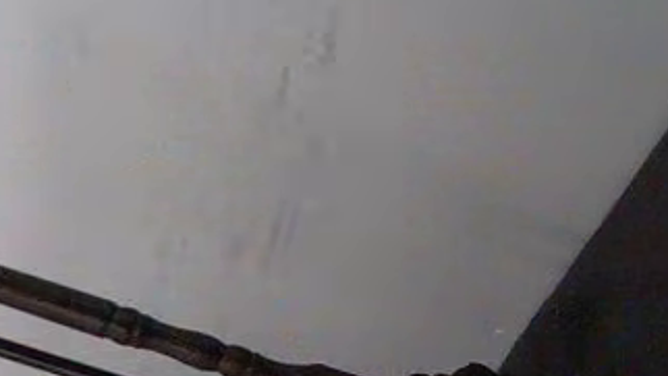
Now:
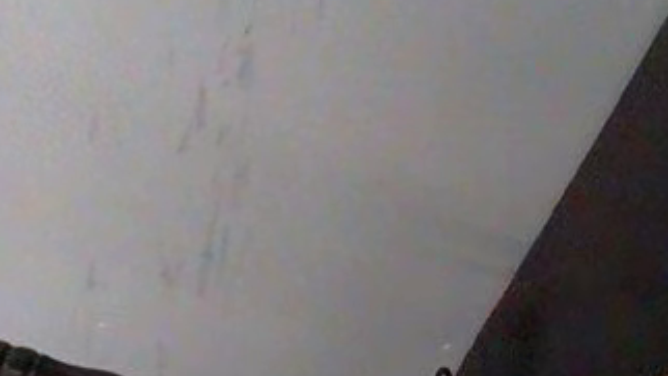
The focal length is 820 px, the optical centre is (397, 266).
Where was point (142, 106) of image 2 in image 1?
[227, 86]
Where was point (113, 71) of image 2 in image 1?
[203, 51]
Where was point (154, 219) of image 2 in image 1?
[229, 194]
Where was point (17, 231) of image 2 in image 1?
[98, 201]
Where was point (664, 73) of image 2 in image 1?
out of view
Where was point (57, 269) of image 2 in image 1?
[132, 238]
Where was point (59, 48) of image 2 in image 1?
[153, 28]
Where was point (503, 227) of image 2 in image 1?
[565, 217]
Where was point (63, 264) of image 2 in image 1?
[138, 235]
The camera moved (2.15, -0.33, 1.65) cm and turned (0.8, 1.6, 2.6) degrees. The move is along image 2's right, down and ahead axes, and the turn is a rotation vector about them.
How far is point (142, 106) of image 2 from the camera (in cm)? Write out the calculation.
Same point in image 1: (227, 86)
Lens distortion: small
Corrected for the turn = (227, 86) rotated by (-0.8, -1.6, -2.6) degrees = (196, 105)
Parallax in x = 196 − 142 = 54 px
Pixels from centre = 196 − 397 = -201 px
Depth = (focal length × move right − pixels from centre × move ahead) / parallax = (820 × 2.15 − (-201) × 1.65) / 54 = (1763 − (-331.65)) / 54 = 2094.65 / 54 = 38.8 cm
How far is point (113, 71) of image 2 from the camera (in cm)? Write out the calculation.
Same point in image 1: (203, 51)
Lens distortion: small
Corrected for the turn = (203, 51) rotated by (-0.8, -1.6, -2.6) degrees = (170, 71)
Parallax in x = 170 − 113 = 57 px
Pixels from centre = 170 − 397 = -227 px
Depth = (focal length × move right − pixels from centre × move ahead) / parallax = (820 × 2.15 − (-227) × 1.65) / 57 = (1763 − (-374.55)) / 57 = 2137.55 / 57 = 37.5 cm
